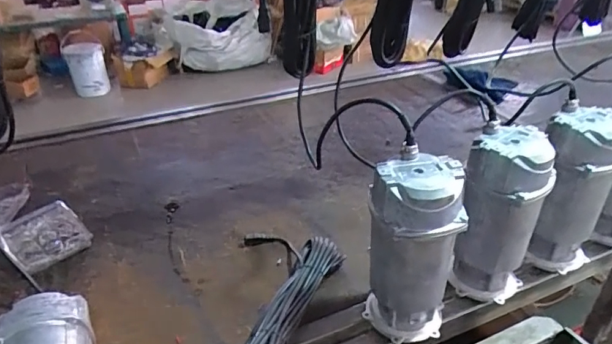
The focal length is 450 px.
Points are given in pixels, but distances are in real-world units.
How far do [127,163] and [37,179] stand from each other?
0.235 m

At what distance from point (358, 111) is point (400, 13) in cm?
50.7

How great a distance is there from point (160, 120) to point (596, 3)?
1295mm

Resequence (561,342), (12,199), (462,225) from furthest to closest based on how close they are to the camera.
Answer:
(12,199), (561,342), (462,225)

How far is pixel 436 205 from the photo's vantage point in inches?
23.45

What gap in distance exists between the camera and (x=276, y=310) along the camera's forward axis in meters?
0.748

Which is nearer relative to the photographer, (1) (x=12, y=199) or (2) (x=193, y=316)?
(2) (x=193, y=316)

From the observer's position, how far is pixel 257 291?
848 millimetres

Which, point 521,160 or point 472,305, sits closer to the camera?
point 521,160

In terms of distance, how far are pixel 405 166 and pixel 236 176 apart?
669 mm

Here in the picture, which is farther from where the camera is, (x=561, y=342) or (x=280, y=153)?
(x=280, y=153)

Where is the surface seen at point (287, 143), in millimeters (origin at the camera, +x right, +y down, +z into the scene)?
(-57, -87, 1365)

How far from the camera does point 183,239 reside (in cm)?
98.0

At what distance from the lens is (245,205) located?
1.098 meters

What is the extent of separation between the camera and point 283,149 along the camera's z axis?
4.414ft

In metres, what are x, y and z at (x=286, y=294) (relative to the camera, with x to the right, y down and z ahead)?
(-0.035, 0.215, 0.782)

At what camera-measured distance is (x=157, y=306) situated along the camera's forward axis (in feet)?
2.735

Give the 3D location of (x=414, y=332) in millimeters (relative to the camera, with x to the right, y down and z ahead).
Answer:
(178, 264, 734)

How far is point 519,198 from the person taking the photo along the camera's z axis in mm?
668

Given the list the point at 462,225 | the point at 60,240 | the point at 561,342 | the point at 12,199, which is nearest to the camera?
the point at 462,225

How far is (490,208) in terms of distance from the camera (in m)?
0.715

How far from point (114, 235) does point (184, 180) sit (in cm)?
26.1

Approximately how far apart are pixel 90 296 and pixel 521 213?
30.88 inches
